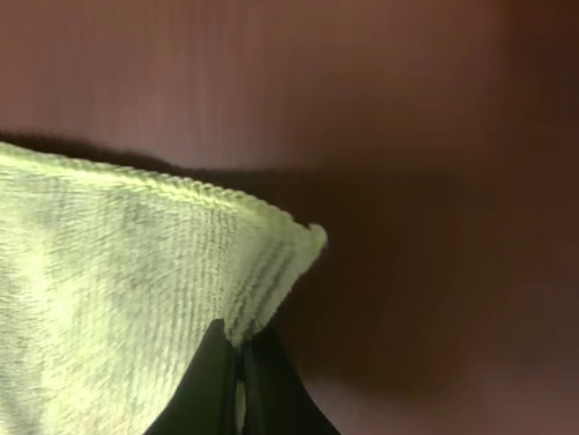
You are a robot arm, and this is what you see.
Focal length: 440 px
Q: Current distance from fingertips to the cloth located at 8,288?
A: 6cm.
